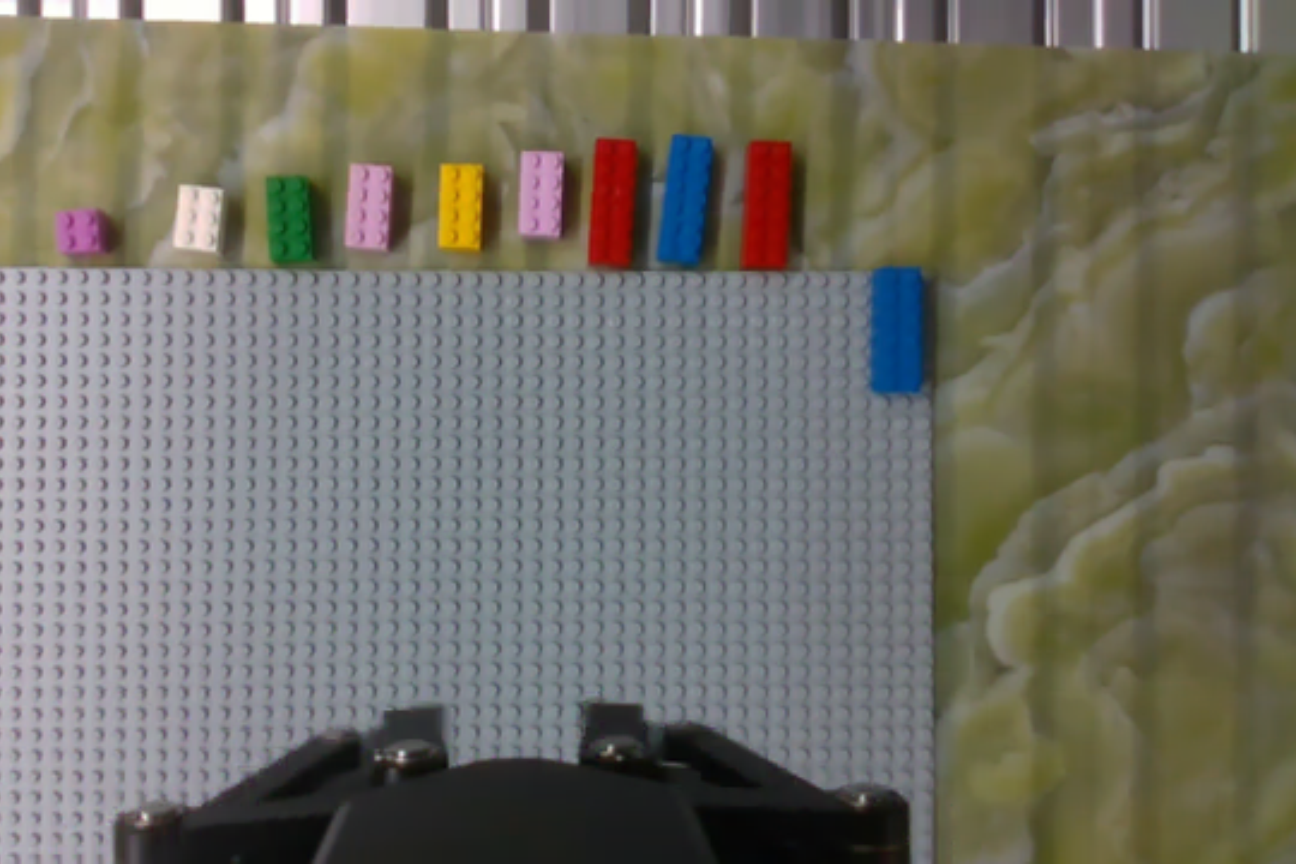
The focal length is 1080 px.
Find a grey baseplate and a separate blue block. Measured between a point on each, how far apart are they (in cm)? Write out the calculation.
Grey baseplate: pixel (433, 529), depth ≈ 41.8 cm
Separate blue block: pixel (896, 330), depth ≈ 41.4 cm
Offset across the image ≈ 19.3 cm
Depth offset = 41.8 - 41.4 = 0.4 cm
Straight-line distance = √(offset across the image² + depth offset²) = √(19.3² + 0.4²) = 19.3 cm
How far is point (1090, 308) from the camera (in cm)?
42.5
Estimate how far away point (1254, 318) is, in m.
0.426
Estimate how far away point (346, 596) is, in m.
0.419
